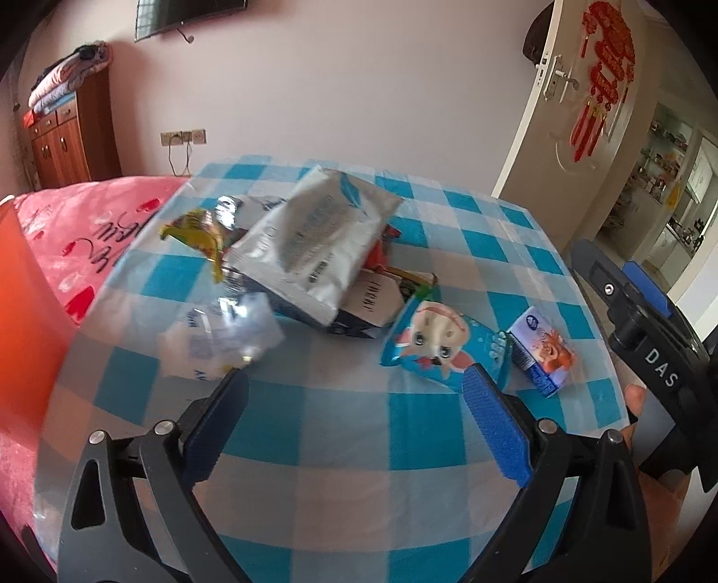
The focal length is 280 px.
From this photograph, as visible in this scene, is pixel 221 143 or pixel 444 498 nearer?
pixel 444 498

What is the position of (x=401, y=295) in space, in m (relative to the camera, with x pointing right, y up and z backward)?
(0.039, -0.002, -0.228)

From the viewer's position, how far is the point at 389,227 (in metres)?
0.279

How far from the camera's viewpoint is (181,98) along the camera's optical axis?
3.319 feet

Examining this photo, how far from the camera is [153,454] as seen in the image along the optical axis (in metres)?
0.050

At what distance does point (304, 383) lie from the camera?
0.587 ft

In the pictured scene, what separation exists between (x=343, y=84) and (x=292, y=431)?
1385 mm

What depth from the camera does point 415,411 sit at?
0.176 m

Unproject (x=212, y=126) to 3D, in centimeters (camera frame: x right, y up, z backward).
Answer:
(-78.5, 92.2, -116.8)

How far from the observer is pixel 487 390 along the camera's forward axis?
3.50 inches

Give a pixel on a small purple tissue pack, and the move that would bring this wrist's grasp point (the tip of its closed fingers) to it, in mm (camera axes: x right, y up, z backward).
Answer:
(541,352), offset (159, -16, -62)

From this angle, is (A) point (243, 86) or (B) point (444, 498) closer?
(B) point (444, 498)

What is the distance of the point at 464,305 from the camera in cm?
25.0

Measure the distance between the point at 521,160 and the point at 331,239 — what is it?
1.042m

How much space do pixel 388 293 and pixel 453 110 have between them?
4.343 ft

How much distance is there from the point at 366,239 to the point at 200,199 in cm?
24.4

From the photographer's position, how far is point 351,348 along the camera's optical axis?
203mm

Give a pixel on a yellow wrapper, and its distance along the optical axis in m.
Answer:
[197,228], 0.222 m

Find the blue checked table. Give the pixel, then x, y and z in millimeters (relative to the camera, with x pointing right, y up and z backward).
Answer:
[340,425], at (-9, -86, -163)

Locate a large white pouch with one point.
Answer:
[313,237]

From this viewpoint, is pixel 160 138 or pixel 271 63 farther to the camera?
pixel 160 138

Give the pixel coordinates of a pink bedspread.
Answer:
(90, 224)

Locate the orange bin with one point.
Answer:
[22, 314]
